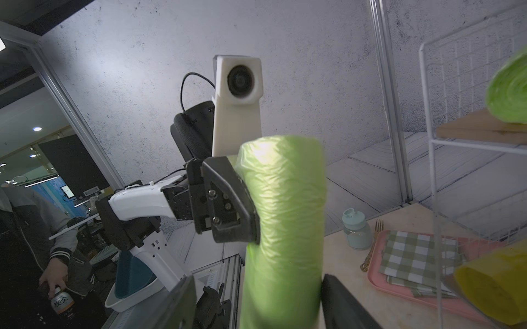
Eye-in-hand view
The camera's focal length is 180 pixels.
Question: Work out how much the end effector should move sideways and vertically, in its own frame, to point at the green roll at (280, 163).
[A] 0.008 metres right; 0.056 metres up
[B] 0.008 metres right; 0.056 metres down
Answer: A

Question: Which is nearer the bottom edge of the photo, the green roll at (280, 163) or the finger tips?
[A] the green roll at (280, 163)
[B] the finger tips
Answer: B

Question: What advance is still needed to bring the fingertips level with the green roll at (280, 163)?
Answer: 0.011 metres

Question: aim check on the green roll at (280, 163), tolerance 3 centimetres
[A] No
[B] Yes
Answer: A

